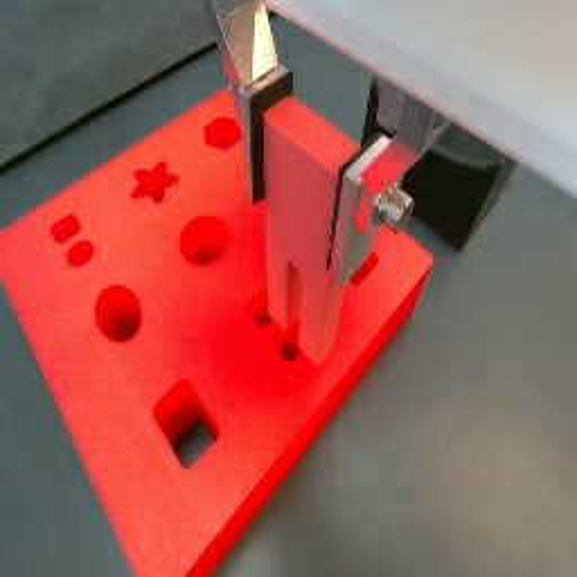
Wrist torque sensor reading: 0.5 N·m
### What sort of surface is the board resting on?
A plain, flat grey surface

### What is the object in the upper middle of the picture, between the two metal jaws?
It is a red two-pronged block held upright by the gripper.

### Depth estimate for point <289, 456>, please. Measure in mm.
That's 205 millimeters.

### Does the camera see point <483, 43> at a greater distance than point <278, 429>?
No

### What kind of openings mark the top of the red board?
Holes of various shapes

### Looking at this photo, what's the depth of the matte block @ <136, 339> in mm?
The matte block @ <136, 339> sits about 216 millimeters away.

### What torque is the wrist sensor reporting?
0.5 N·m

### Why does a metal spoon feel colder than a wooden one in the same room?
Metal conducts heat away from your hand faster than wood does.

